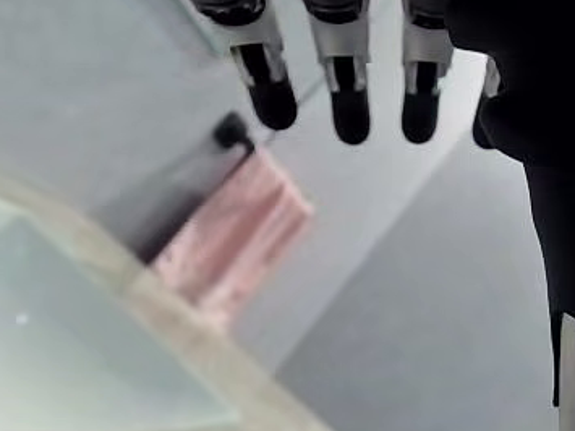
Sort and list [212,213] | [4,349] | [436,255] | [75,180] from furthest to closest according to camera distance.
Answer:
[436,255], [212,213], [75,180], [4,349]

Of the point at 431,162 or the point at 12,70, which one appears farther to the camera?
the point at 431,162

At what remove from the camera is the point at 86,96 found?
2.217 ft

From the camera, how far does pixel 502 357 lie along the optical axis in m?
1.076

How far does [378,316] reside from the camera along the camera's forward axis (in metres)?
1.217

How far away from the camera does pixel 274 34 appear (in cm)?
16.4

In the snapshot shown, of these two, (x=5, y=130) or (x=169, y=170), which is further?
(x=169, y=170)

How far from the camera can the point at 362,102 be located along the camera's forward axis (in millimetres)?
193

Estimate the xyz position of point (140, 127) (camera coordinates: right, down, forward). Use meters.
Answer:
(-0.200, -0.123, 0.764)

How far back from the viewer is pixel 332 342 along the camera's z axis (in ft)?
4.085

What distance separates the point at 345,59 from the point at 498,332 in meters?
1.092

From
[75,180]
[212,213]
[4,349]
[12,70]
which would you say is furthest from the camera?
[212,213]

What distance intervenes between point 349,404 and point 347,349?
0.441 ft

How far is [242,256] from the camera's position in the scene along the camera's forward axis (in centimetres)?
106.7

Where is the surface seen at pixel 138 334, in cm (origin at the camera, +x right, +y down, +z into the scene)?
(-14.7, 12.2, 53.5)

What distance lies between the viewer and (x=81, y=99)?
26.52 inches

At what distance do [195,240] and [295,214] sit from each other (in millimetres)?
263

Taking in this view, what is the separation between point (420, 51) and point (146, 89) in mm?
619

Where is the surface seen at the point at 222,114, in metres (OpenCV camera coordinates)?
(-0.101, -0.166, 0.865)

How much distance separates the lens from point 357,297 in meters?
1.251

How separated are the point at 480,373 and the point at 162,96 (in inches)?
35.09

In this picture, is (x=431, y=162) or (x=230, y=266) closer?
(x=230, y=266)

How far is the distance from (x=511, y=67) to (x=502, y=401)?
1186mm
